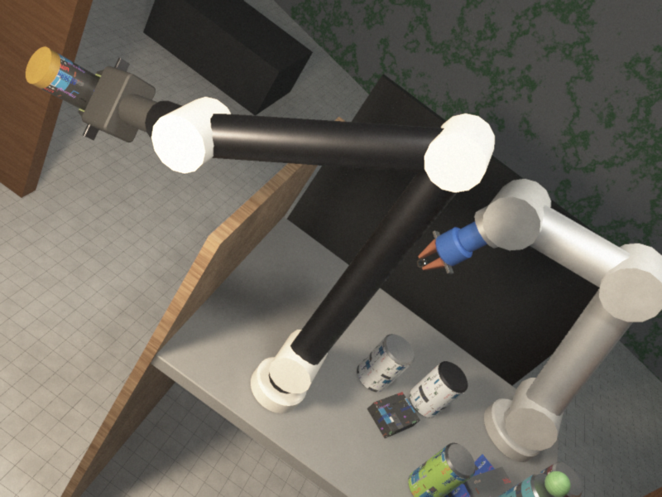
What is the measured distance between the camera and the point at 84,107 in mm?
939

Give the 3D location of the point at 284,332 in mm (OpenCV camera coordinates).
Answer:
(-95, 170, 1233)

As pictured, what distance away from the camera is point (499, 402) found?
1377mm

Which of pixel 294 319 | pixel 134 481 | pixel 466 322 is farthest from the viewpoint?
pixel 466 322

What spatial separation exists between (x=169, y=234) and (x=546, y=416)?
162.5 cm

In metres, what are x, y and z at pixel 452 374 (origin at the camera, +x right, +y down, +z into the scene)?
(0.246, 0.256, 1.237)

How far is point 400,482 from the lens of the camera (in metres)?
1.13

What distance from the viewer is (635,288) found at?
1.07 metres

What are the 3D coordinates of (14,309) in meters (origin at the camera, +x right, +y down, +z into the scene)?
(-0.961, 0.185, 1.849)

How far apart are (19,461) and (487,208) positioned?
133.5 cm

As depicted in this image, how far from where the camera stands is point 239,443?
6.340 ft

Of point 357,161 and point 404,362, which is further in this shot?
point 404,362

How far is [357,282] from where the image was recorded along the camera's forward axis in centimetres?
91.0

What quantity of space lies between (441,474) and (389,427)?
0.459 feet

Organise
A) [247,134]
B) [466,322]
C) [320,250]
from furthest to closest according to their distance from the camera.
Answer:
[466,322]
[320,250]
[247,134]

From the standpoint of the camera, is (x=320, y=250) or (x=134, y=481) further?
(x=134, y=481)

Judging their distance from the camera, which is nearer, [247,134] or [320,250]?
[247,134]

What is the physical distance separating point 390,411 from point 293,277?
36.2 cm

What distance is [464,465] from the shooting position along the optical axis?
1.07 m

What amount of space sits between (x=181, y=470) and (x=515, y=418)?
1.00 meters

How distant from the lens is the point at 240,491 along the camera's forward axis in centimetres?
182.5

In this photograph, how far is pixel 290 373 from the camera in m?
1.03

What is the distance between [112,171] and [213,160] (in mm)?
535
